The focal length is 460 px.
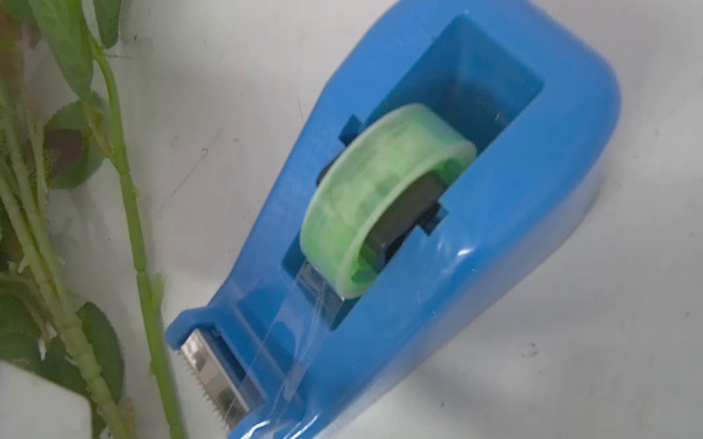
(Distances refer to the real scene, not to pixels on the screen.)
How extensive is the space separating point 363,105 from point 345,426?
89mm

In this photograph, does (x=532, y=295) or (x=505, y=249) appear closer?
(x=505, y=249)

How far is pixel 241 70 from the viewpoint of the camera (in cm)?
16.7

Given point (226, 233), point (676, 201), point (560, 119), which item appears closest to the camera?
point (560, 119)

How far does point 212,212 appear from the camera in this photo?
0.526 feet

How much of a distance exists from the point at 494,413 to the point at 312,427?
0.05m

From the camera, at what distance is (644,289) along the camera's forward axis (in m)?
0.13

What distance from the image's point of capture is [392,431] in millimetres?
136

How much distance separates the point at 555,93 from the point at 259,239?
0.07 m

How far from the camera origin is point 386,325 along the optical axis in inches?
4.17

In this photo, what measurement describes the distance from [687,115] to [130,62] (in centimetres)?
18.4

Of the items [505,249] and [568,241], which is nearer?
[505,249]

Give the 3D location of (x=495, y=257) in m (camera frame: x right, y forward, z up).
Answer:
(0.029, 0.101, -0.008)

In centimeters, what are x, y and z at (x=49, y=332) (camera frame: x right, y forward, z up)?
(-11.8, 15.9, -4.1)

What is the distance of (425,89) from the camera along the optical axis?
118 millimetres

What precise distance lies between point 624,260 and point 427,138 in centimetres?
6.4

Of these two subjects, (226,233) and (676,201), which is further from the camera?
(226,233)

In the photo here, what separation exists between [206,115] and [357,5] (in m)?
0.06

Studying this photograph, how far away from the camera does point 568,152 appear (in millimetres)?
99

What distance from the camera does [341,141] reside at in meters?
0.12

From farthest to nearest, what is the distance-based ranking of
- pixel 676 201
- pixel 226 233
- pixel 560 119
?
pixel 226 233 → pixel 676 201 → pixel 560 119

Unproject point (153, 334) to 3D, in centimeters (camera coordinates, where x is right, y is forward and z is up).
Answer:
(-7.4, 15.9, -4.0)

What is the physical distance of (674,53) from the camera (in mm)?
135
